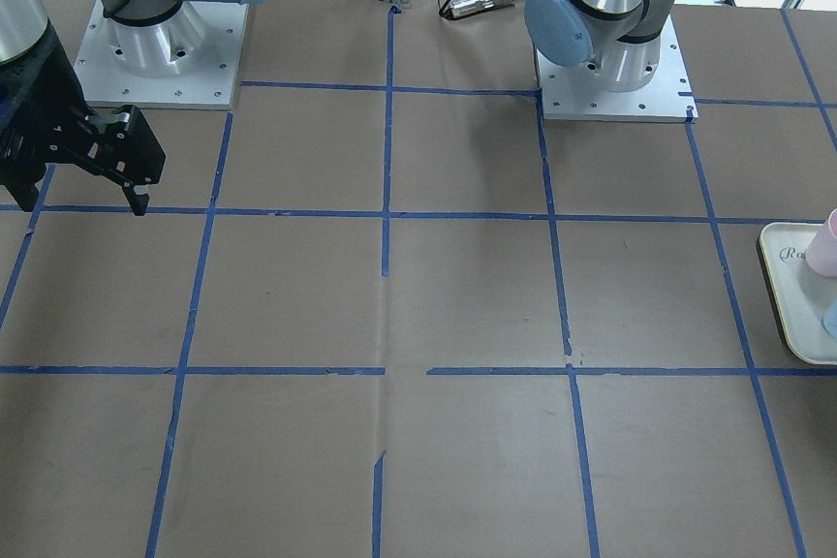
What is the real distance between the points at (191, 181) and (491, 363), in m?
0.510
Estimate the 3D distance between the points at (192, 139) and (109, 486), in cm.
51.5
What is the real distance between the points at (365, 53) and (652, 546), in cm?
84.9
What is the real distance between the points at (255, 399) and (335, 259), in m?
0.221
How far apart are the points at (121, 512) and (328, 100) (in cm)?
65.5
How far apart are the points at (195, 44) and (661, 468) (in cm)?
91.9
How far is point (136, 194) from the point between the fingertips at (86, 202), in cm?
5.5
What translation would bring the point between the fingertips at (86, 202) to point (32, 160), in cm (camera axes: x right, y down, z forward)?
5.2, -0.9, -16.3
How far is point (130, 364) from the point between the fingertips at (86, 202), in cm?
33.4
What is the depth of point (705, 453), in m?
0.822
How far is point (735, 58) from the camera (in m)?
1.159
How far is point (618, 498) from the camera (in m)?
0.791
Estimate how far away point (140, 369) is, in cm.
83.8
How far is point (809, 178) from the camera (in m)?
1.039
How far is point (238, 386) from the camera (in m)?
0.834
